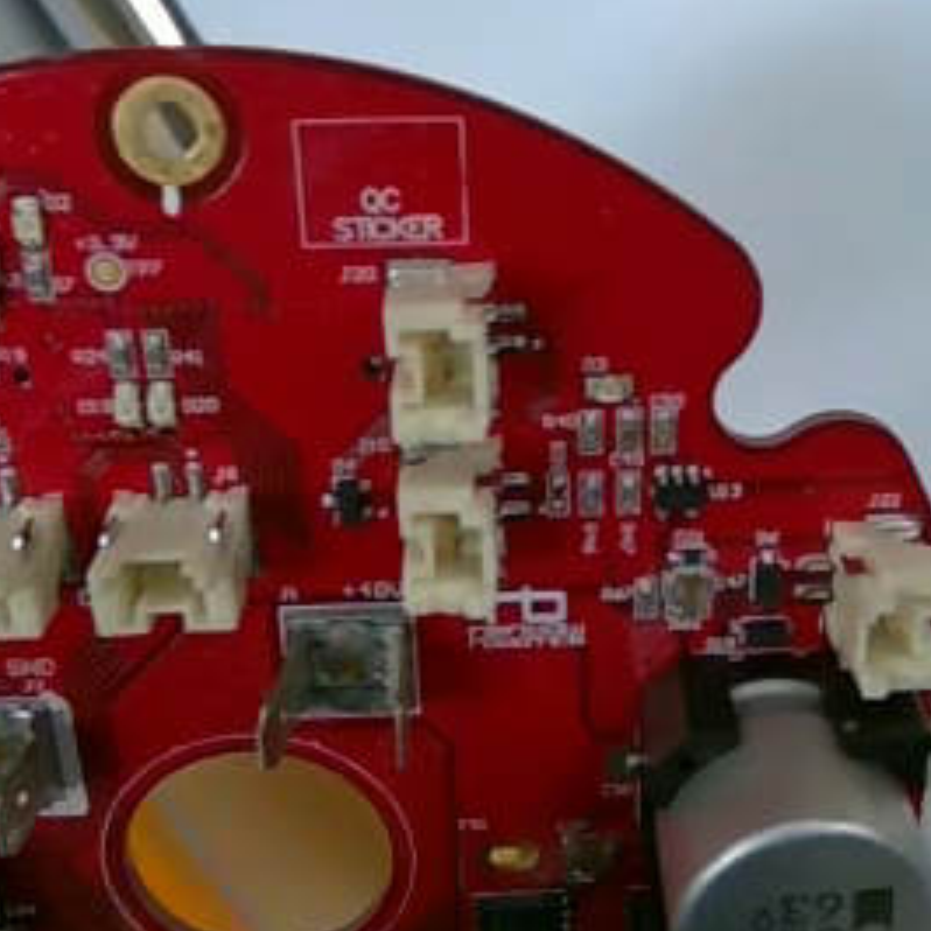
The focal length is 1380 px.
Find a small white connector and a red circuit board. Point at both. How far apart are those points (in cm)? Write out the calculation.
Small white connector: pixel (883, 614), depth ≈ 9.1 cm
Red circuit board: pixel (614, 323), depth ≈ 8.9 cm
Gap across the image ≈ 2.6 cm
Depth gap = 9.1 − 8.9 = 0.2 cm
Straight-line distance = √(gap across the image² + depth gap²) = √(2.6² + 0.2²) = 2.6 cm
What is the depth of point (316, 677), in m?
0.096
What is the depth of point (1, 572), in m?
0.085
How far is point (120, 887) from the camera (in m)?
0.101
